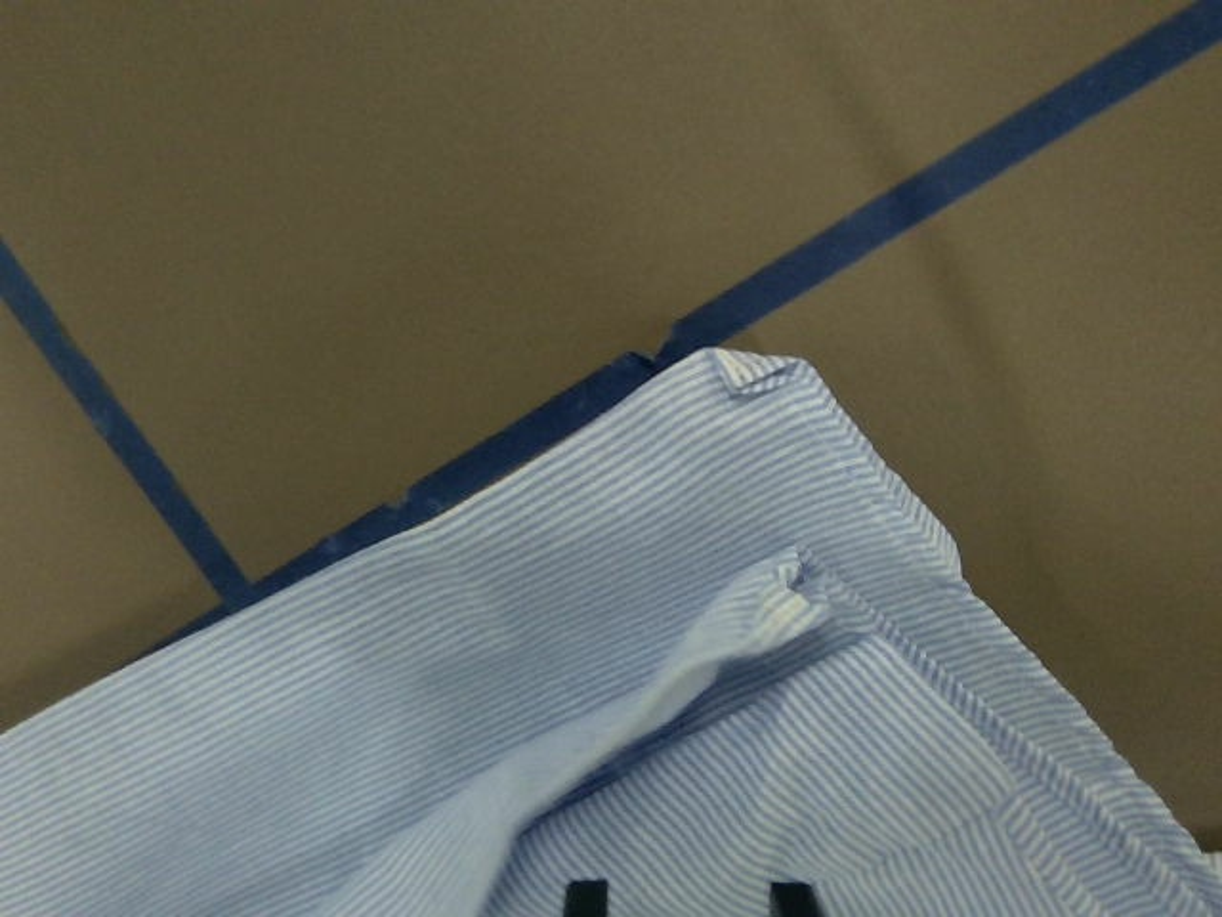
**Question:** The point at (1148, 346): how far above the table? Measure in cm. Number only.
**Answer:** 0.0

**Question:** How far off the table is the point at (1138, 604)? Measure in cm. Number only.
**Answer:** 0.0

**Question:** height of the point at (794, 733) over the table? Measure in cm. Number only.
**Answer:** 2.3

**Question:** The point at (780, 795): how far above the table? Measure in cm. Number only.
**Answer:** 2.7

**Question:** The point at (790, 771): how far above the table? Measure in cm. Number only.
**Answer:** 2.6

